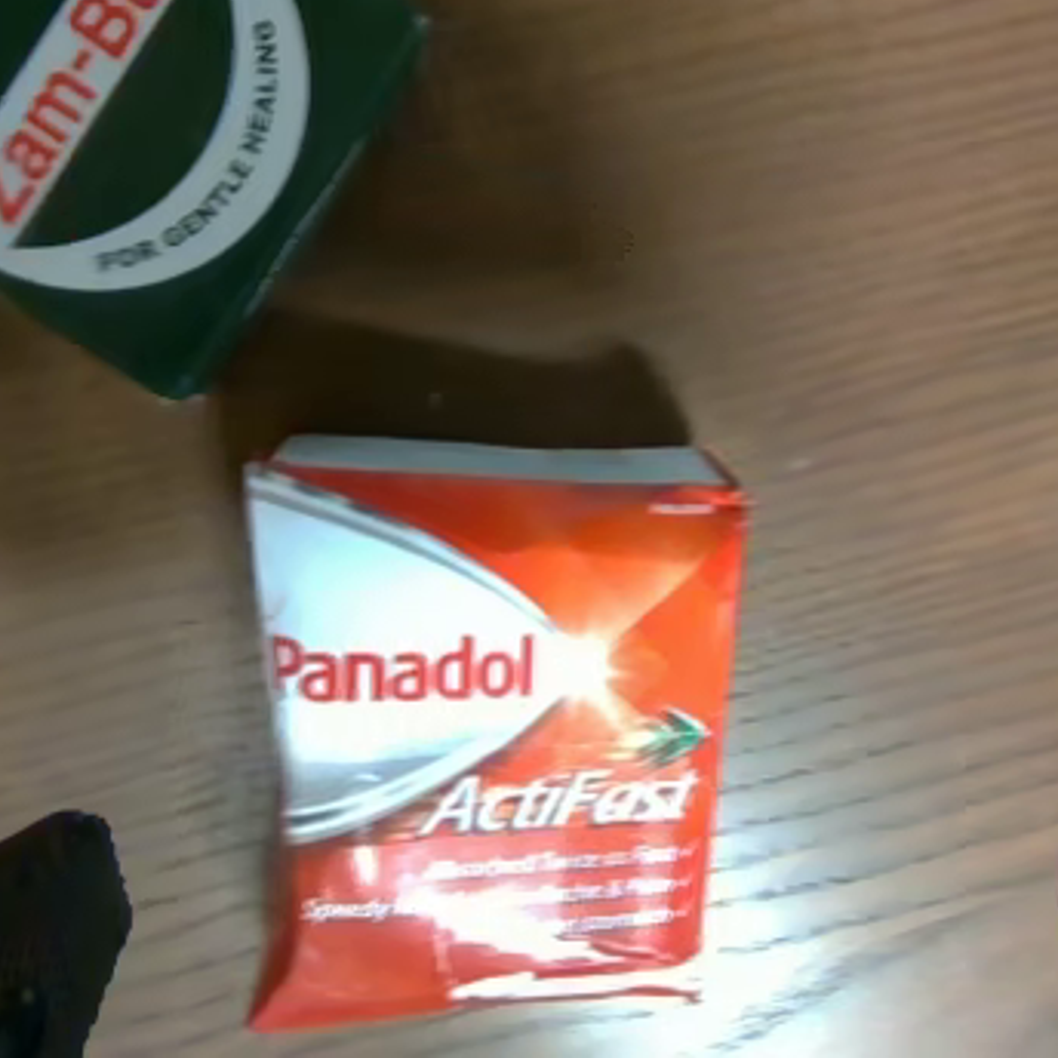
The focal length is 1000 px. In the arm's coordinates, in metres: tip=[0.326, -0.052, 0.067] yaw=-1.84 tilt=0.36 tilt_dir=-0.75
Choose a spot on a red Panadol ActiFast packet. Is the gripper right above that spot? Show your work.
Red Panadol ActiFast packet: at (496, 718)
Going straight down, the gripper lands at: (509, 704)
Gap right in the picture ≈ -0.001 m
Gap up in the picture ≈ -0.002 m
Picture right, in the arm's axes = (cos(yaw), sin(yaw)) = (cos(-1.84), sin(-1.84)) = (-0.266, -0.964)
Picture up, in the arm's axes = (-sin(yaw), cos(yaw)) = (0.964, -0.266)
Move = gap right × picture right + gap up × picture up = -0.001 × (-0.266, -0.964) + (-0.002) × (0.964, -0.266) = (-0.002, 0.001) m
Target = tip + move = (0.326, -0.052) + (-0.002, 0.001) = (0.324, -0.051) m
Length of the move = √((-0.002)² + 0.001²) = 0.002 m
Lined up (within 0.02 m)? 0.002 < 0.02, so yes
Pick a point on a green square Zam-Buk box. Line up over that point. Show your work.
Green square Zam-Buk box: at (84, 121)
Going straight down, the gripper lands at: (509, 704)
Gap right in the picture ≈ -0.055 m
Gap up in the picture ≈ 0.077 m
Picture right, in the arm's axes = (cos(yaw), sin(yaw)) = (cos(-1.84), sin(-1.84)) = (-0.266, -0.964)
Picture up, in the arm's axes = (-sin(yaw), cos(yaw)) = (0.964, -0.266)
Move = gap right × picture right + gap up × picture up = -0.055 × (-0.266, -0.964) + 0.077 × (0.964, -0.266) = (0.089, 0.033) m
Target = tip + move = (0.326, -0.052) + (0.089, 0.033) = (0.415, -0.019) m
Length of the move = √(0.089² + 0.033²) = 0.095 m
Lined up already (within 0.02 m)? 0.095 ≥ 0.02, so no
